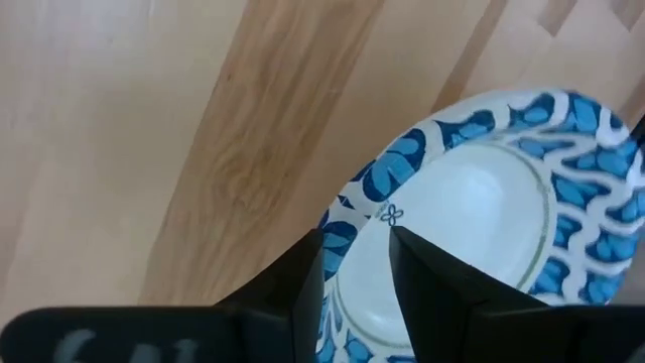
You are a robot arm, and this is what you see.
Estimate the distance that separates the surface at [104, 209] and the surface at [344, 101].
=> Around 0.103 meters, point to point.
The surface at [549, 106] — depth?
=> Roughly 0.120 meters.
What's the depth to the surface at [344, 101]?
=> Around 0.137 meters.
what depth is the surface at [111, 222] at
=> Looks like 0.126 meters.
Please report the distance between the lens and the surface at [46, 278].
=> It's about 0.126 meters away.
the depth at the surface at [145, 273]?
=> About 0.139 meters from the camera.
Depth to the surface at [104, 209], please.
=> Estimated at 0.123 meters.
